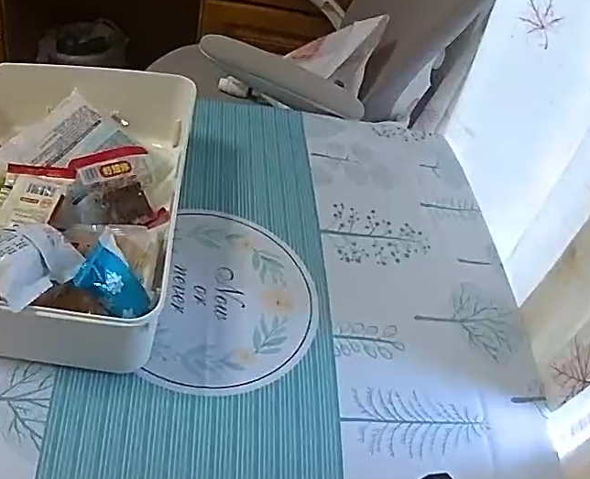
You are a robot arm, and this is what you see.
1. Is the blue foil packet @ (113,285) nearer than 25 centimetres to the camera or not?
no
2. Is the table @ (424,340) nearer than 76 centimetres to the camera or not?
yes
3. Is the grey office chair @ (424,1) nearer than 30 centimetres to the camera or not?
no
4. Is the point at (213,448) nearer than 20 centimetres to the camera or not?
no
5. Is the white rectangular bin @ (21,331) nearer than 58 centimetres to the camera or not?
yes
6. Is the white crumpled wrapper @ (21,262) nearer than 67 centimetres to the camera or not?
yes
7. please estimate depth for the round printed emblem @ (241,312)
(in centimetres)
approximately 49.3 centimetres
